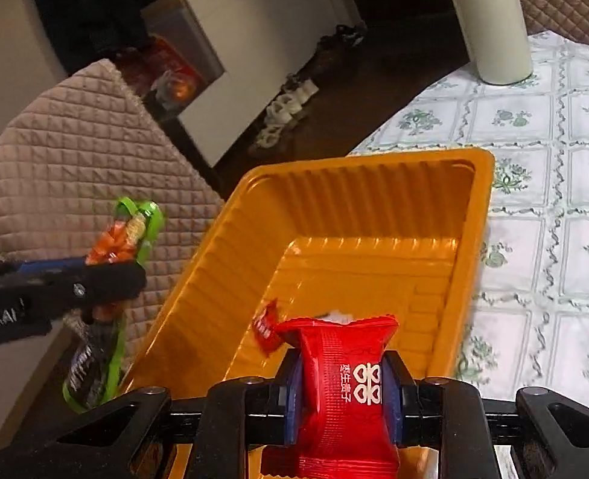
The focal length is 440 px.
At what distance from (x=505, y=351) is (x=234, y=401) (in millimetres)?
216

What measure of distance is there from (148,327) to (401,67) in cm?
200.7

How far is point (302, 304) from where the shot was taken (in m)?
0.353

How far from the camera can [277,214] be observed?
397mm

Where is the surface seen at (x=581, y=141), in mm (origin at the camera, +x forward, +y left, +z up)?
(335, -251, 90)

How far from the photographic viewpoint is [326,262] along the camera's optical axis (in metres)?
0.373

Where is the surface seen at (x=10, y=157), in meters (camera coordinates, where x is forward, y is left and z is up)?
(0.658, 0.492, 0.141)

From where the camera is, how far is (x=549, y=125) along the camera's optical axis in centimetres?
36.8

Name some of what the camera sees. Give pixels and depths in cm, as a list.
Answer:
- red crinkled sachet [346, 394]: 12.1 cm

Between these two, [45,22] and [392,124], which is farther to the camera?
[45,22]

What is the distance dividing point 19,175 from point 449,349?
0.737 meters

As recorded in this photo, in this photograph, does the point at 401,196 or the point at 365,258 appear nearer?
the point at 401,196

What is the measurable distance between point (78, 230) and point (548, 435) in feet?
2.658

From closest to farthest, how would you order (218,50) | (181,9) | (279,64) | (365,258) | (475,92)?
(365,258), (475,92), (181,9), (218,50), (279,64)

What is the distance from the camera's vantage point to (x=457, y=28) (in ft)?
7.741

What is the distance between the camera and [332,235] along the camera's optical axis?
1.269 ft

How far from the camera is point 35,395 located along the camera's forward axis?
5.667 ft

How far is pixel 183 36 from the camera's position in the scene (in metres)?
1.988
